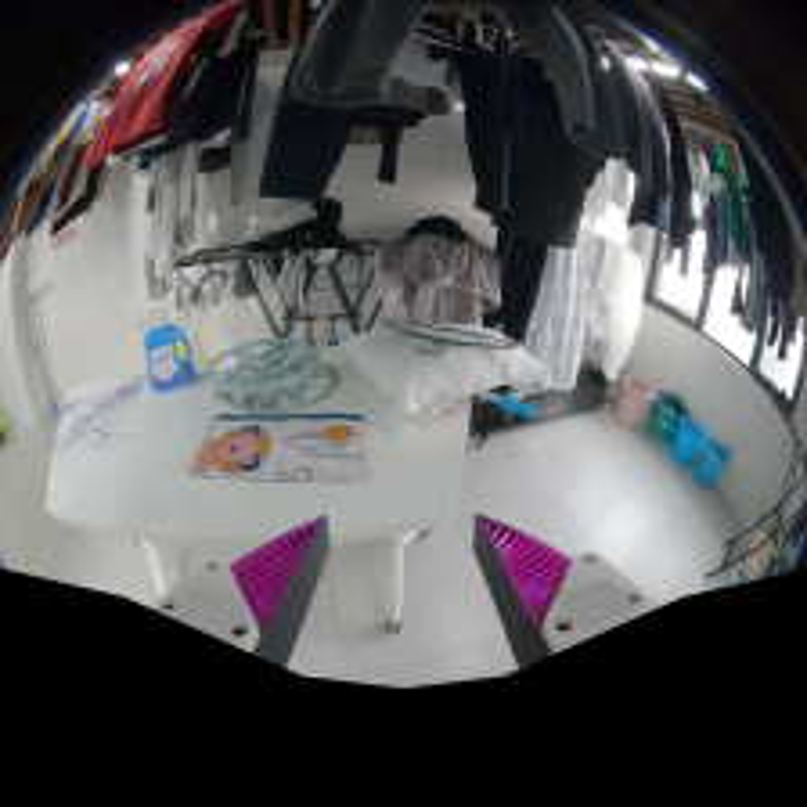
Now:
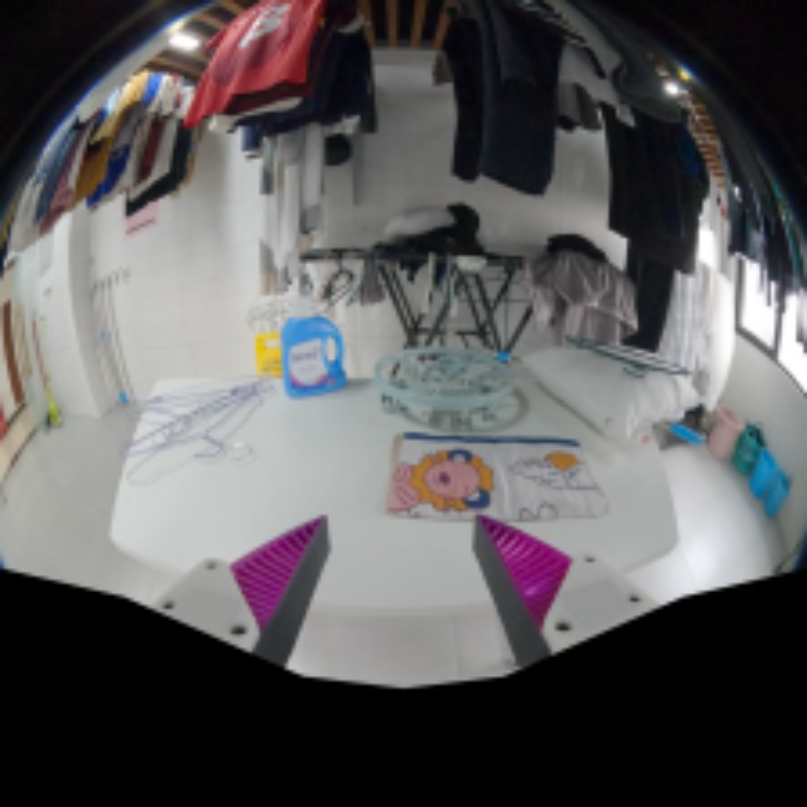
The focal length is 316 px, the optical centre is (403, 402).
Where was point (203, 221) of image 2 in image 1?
[111, 231]
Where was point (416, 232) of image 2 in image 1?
[282, 228]
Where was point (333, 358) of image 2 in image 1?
[184, 358]
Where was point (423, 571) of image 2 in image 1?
[199, 513]
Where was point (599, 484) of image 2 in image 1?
[366, 453]
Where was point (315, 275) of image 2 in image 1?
[191, 278]
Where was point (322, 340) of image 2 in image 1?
[173, 344]
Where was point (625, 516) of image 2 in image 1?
[383, 483]
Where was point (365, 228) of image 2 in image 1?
[243, 227]
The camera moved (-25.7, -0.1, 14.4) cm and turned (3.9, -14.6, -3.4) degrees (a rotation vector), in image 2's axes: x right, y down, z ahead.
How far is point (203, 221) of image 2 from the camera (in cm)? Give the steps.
In image 1: (111, 231)
Lens distortion: too large to triangulate
Depth ≈ 138.6 cm
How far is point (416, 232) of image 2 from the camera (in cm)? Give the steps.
In image 1: (282, 228)
Lens distortion: too large to triangulate
Depth ≈ 132.7 cm
